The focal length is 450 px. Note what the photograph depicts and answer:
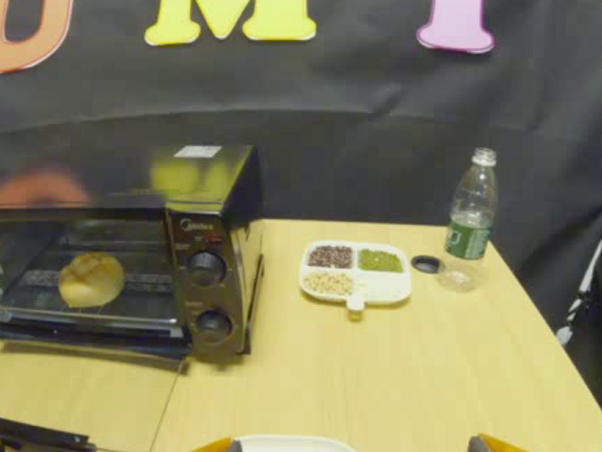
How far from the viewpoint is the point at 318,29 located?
818 millimetres

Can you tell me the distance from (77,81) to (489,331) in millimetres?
947

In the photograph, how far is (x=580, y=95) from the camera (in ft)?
2.65

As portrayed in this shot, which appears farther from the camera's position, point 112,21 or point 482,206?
point 112,21

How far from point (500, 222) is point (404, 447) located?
0.73 meters

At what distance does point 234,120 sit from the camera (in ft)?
2.93

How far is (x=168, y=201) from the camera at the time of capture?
0.40 m

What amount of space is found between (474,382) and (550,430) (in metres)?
0.10

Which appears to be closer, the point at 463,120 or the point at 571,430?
the point at 571,430

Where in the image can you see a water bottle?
(471, 215)

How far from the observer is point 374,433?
1.188 ft

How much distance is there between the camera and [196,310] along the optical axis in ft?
1.44

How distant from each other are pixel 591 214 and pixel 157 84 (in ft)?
3.45

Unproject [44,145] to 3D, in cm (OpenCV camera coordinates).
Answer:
(-57.5, -22.0, 85.3)

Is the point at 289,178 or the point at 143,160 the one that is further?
the point at 289,178

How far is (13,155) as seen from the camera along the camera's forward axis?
2.707ft

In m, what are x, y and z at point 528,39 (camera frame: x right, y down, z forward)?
(0.467, -0.475, 0.779)

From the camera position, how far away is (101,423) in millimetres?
365
